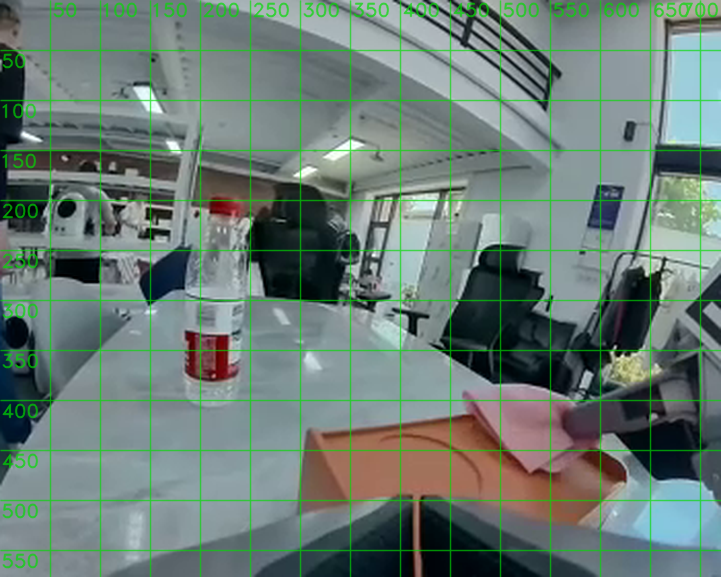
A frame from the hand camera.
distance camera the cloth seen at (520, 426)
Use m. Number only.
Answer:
0.22
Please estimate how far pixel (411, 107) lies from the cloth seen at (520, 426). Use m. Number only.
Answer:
3.74
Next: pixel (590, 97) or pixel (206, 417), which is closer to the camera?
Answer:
pixel (206, 417)
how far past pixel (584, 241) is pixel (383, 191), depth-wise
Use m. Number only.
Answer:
2.98
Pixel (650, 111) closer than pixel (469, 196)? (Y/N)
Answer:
Y.
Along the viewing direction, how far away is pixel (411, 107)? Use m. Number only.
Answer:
3.27
